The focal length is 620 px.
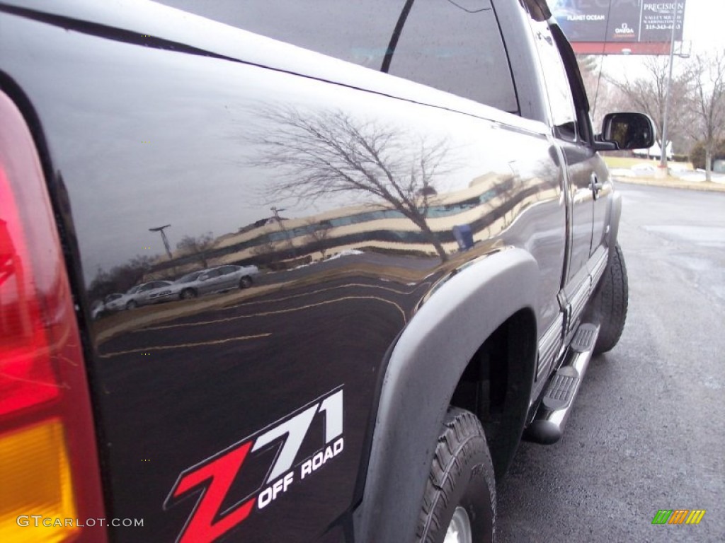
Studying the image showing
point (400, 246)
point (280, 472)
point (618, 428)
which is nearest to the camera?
point (280, 472)

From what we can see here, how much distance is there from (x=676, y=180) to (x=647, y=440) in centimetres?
2896

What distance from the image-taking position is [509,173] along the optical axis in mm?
1716

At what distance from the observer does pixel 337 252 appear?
3.30 feet

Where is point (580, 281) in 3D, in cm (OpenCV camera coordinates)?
(106, 5, 301)

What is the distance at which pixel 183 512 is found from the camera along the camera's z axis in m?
0.76

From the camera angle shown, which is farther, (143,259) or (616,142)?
(616,142)

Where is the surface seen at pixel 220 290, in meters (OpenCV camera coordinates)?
(-0.18, 0.03, 0.80)

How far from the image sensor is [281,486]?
0.91 m

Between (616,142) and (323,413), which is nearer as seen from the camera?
(323,413)

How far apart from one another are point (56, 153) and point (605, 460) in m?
3.08

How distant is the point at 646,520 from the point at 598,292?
180 centimetres

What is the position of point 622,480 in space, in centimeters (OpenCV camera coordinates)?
(122, 98, 289)

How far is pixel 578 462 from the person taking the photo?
308 cm

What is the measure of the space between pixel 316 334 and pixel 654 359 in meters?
4.31

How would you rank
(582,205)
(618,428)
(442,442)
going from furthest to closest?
(618,428) → (582,205) → (442,442)

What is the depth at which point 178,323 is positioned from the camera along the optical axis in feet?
2.48

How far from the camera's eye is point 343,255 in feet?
3.33

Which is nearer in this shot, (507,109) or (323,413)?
(323,413)

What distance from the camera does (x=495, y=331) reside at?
74.9 inches

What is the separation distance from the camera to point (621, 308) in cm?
435

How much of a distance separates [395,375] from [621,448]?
254 cm

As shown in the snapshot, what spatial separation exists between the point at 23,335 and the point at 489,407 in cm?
175
